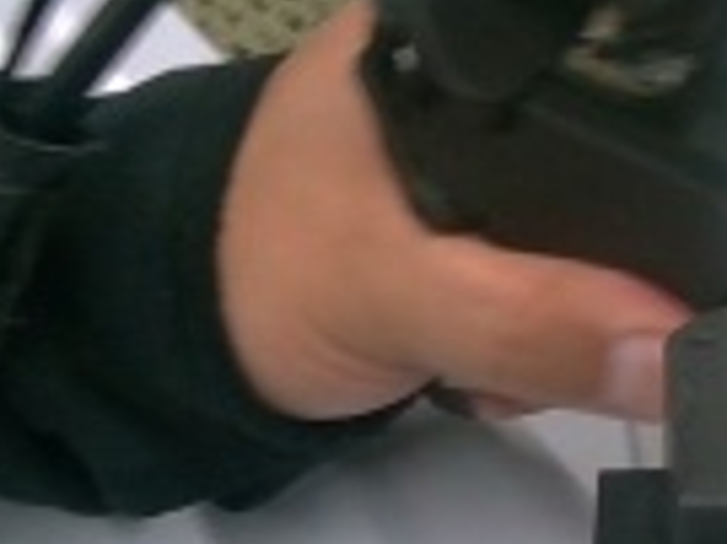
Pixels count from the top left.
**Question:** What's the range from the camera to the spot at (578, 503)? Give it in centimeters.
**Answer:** Maybe 26.1 cm.

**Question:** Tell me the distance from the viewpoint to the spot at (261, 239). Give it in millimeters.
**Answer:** Roughly 202 mm from the viewpoint.

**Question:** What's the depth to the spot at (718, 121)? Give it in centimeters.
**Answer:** I'd estimate 15.4 cm.

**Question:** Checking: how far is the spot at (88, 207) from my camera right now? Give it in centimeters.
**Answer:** Depth: 23.0 cm.

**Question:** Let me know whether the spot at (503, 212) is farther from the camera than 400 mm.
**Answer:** no

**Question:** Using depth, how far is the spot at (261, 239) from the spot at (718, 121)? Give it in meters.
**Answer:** Estimated: 0.081 m.

